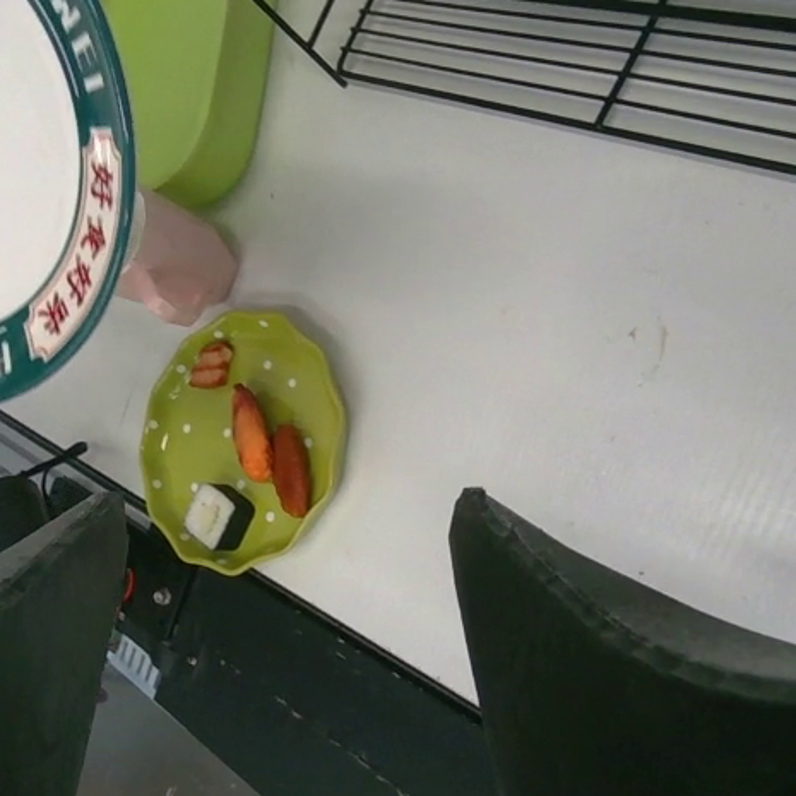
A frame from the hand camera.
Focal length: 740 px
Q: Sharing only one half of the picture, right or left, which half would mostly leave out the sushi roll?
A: right
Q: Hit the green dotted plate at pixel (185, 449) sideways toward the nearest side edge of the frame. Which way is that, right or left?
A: left
